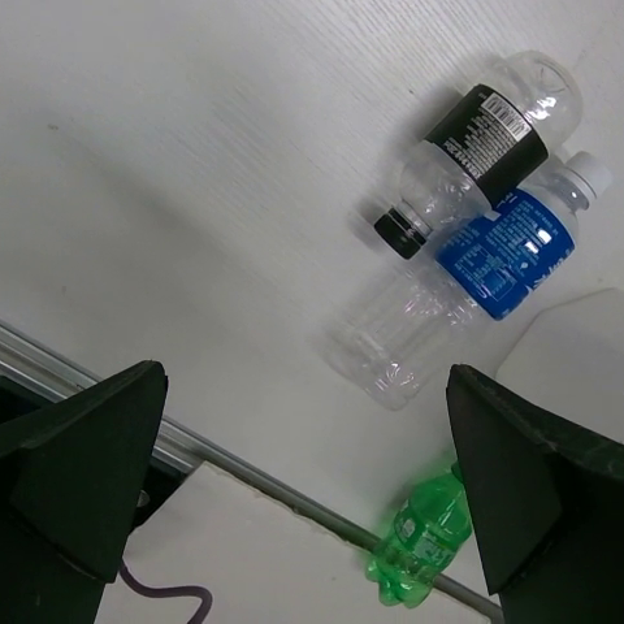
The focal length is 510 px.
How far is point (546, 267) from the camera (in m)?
0.320
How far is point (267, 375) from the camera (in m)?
0.399
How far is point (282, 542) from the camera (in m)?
0.475
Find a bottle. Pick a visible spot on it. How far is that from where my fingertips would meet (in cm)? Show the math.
Where the fingertips would meet: at (303, 374), depth ≈ 14.9 cm
Bottle: at (523, 111), depth ≈ 28.3 cm
Forward = object depth - fingertip depth = 28.3 - 14.9 = 13.4 cm
Right of the fingertips ≈ 11.8 cm
Down from the fingertips ≈ -13.2 cm
Distance = sqrt(forward^2 + right^2 + down^2) = sqrt(13.4^2 + 11.8^2 + (-13.2)^2) = 22.2 cm
